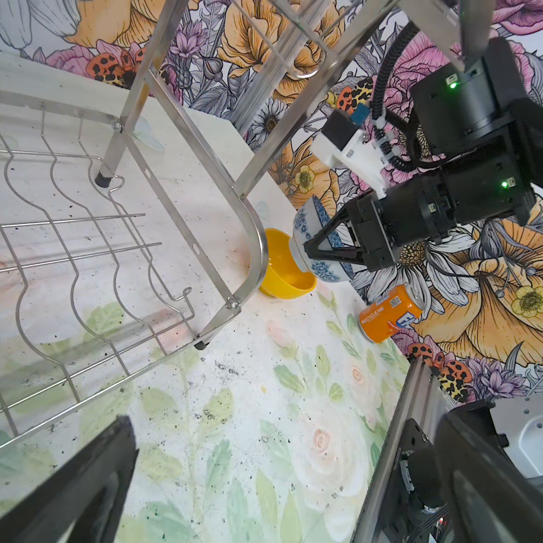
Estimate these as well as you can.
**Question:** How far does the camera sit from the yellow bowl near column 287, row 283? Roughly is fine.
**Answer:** 0.43 meters.

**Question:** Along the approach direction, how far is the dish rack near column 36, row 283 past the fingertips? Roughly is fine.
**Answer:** 0.17 meters.

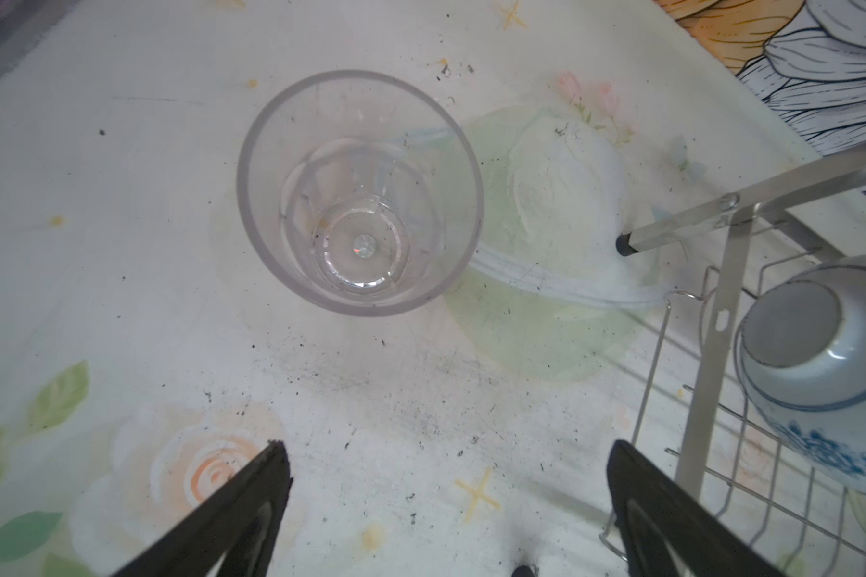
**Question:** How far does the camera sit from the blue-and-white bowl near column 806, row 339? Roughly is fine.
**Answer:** 0.16 meters.

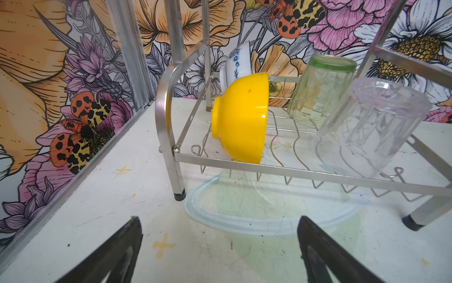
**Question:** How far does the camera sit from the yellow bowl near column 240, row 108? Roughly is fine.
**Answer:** 0.16 meters.

